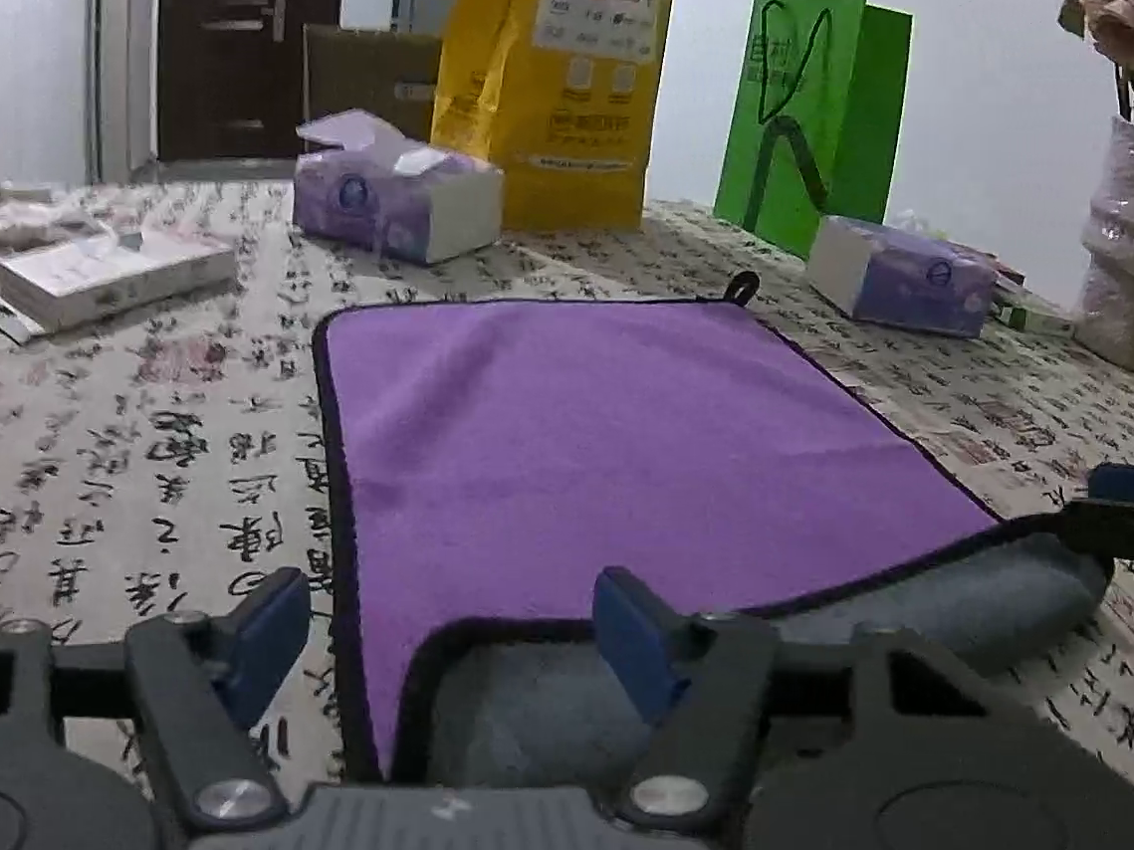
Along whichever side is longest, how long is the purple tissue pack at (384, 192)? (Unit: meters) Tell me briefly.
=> I'd guess 0.161m.
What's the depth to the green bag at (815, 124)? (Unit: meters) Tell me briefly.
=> Looks like 0.617m.
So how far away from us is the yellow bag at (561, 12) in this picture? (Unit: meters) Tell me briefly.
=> Close to 0.514m.
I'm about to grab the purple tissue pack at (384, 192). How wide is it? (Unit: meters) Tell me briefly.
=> About 0.086m.
